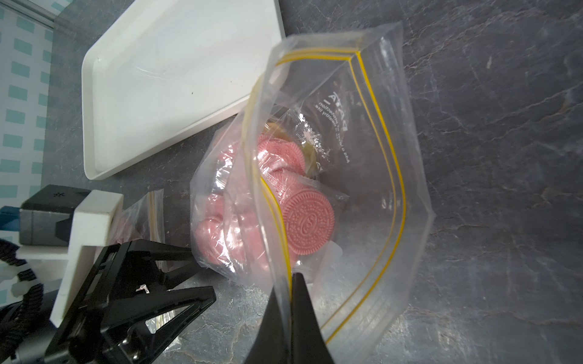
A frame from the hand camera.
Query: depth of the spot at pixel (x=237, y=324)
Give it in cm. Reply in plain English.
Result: Measured from the camera, the spot at pixel (x=237, y=324) is 22.0 centimeters away.
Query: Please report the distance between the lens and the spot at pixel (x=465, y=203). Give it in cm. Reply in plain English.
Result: The image puts the spot at pixel (x=465, y=203) at a depth of 14.3 centimeters.
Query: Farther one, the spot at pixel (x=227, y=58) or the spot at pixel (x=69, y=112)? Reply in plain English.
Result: Of the pair the spot at pixel (x=227, y=58) and the spot at pixel (x=69, y=112), the one farther out is the spot at pixel (x=69, y=112).
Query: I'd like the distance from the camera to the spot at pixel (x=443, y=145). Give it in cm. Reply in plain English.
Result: The camera sees the spot at pixel (x=443, y=145) at a depth of 15.1 centimeters.
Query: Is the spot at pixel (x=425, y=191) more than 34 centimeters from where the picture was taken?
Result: No
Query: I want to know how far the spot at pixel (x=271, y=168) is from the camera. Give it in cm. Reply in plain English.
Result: The spot at pixel (x=271, y=168) lies at roughly 16.0 centimeters from the camera.
